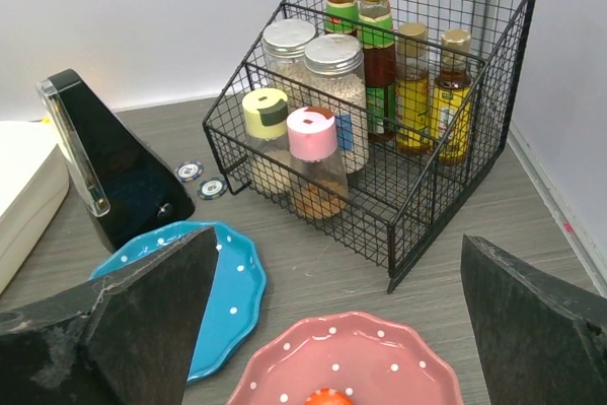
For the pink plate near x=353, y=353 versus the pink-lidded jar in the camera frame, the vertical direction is down.
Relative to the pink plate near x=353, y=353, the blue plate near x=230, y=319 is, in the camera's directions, 12.0 cm to the left, 2.1 cm up and 3.6 cm forward.
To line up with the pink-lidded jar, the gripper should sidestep left.
